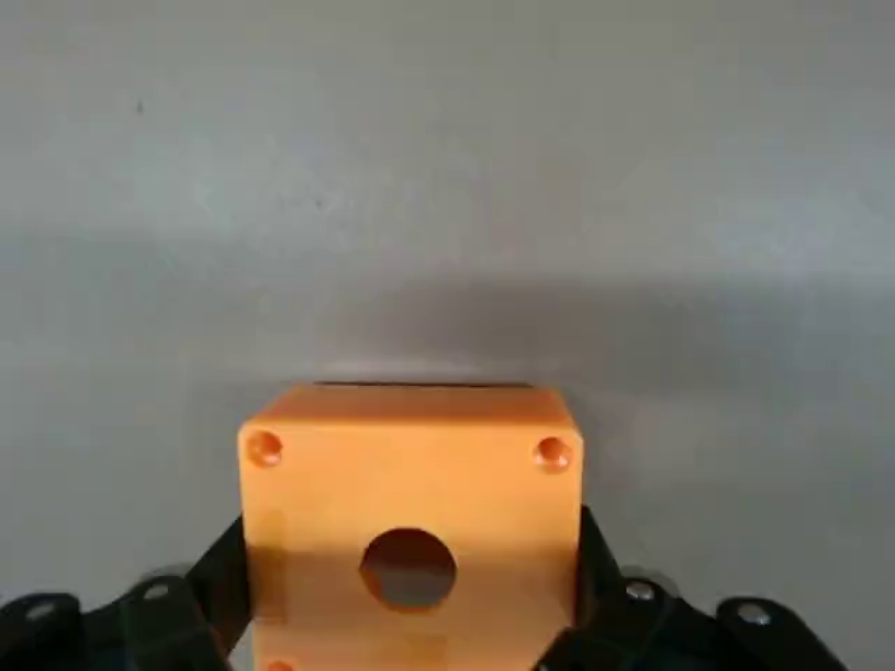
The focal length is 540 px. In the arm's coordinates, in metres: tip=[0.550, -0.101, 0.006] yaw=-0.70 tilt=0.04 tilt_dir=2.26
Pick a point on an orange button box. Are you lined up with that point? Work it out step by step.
Orange button box: at (411, 520)
Where the gripper would land: (421, 519)
Gap right in the image ≈ 0.002 m
Gap up in the image ≈ 0.016 m
Image right, in the arm's axes = (cos(yaw), sin(yaw)) = (cos(-0.70), sin(-0.70)) = (0.765, -0.644)
Image up, in the arm's axes = (-sin(yaw), cos(yaw)) = (0.644, 0.765)
Move = gap right × image right + gap up × image up = 0.002 × (0.765, -0.644) + 0.016 × (0.644, 0.765) = (0.012, 0.011) m
New position = tip + move = (0.550, -0.101) + (0.012, 0.011) = (0.562, -0.090) m
Distance to move = √(0.012² + 0.011²) = 0.016 m
Lined up (within 0.02 m)? 0.016 < 0.02, so yes
